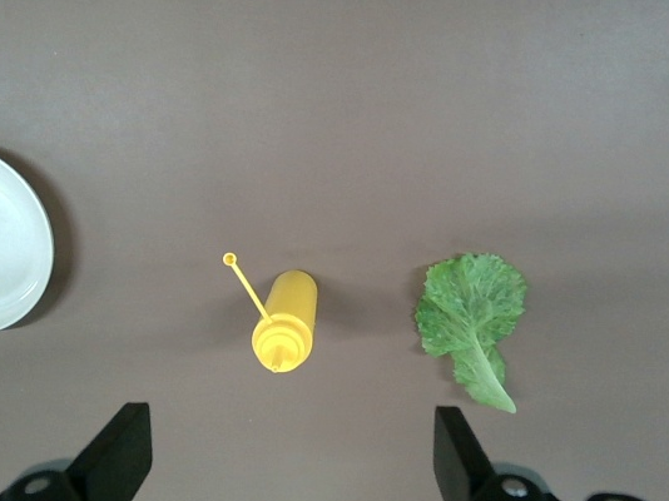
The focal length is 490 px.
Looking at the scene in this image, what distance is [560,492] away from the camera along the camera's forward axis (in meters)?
0.568

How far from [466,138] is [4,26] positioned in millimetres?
467

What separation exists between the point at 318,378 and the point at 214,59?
35.0 centimetres

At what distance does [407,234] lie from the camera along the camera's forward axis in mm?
505

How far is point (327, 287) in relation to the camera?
1.691 feet

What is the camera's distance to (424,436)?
552 mm

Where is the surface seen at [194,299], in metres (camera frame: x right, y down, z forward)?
(-0.149, 0.053, 0.517)

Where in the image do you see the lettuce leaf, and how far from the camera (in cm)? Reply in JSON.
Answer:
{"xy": [474, 317], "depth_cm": 49.8}

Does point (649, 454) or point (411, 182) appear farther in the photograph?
point (649, 454)

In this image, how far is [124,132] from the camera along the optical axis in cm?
48.1

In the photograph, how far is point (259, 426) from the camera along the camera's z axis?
0.548 metres

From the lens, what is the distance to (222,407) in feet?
1.781

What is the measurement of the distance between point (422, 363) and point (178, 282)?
0.913 ft

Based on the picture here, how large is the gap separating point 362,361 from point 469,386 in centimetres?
11.5

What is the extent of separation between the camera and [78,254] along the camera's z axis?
0.506m

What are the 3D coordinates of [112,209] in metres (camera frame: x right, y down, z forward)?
(-0.230, -0.042, 0.497)

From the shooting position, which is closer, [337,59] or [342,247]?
[337,59]
